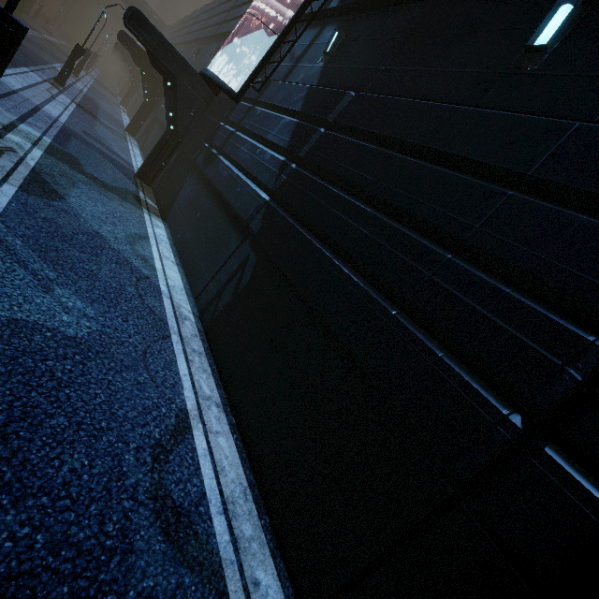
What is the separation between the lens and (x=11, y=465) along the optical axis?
8.22 ft

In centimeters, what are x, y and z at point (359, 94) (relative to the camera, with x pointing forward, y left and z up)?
(602, -121, 411)

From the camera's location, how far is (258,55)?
38.9 ft

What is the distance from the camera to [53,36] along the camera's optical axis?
4541 cm

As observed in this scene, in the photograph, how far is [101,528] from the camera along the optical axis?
8.53ft

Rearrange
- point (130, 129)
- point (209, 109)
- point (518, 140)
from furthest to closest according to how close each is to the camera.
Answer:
point (130, 129)
point (209, 109)
point (518, 140)

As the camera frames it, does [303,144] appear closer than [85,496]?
No

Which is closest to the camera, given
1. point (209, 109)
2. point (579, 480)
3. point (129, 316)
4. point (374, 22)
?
point (579, 480)

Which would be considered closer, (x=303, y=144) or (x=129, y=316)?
(x=129, y=316)

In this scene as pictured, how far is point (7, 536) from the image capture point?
2.18m

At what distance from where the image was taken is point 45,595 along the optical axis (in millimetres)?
2084

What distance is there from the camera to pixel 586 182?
2.97m

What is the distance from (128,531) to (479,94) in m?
6.88

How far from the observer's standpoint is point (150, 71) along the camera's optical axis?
66.2 feet

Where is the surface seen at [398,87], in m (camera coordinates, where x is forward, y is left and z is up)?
(5.70, -1.88, 4.03)

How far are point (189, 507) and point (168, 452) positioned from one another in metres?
0.67

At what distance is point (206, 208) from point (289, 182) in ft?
12.6

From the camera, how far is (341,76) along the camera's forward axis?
7207 mm

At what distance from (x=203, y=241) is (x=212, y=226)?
471mm

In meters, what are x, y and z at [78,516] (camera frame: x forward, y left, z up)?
(2.55, 1.89, -1.85)

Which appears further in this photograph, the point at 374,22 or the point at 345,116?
the point at 374,22

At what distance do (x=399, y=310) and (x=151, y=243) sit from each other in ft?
24.0

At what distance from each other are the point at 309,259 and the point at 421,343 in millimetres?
2371
